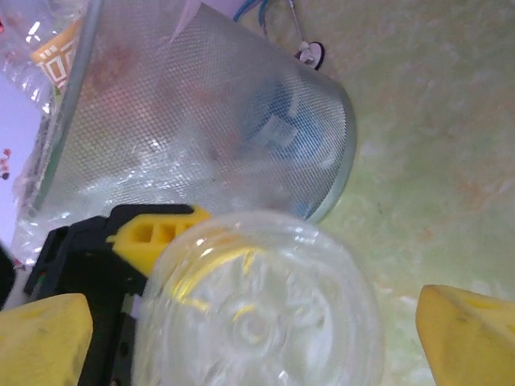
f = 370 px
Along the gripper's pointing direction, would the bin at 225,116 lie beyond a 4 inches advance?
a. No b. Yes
b
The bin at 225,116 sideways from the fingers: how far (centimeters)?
left 1.9 centimeters
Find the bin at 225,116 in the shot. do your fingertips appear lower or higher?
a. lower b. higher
a
